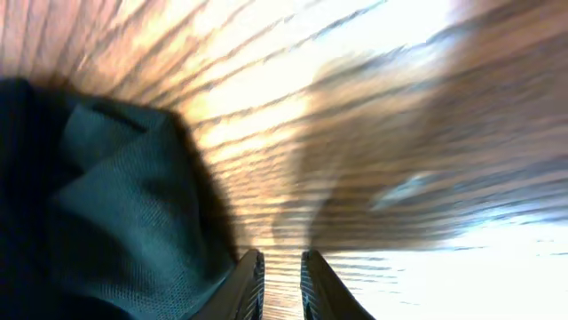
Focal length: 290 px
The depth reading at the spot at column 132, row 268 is 9.4 centimetres.
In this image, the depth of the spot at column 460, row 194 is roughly 6.6 centimetres.
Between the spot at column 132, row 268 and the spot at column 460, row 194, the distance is 9.9 centimetres.
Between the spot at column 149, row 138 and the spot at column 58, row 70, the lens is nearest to the spot at column 149, row 138.
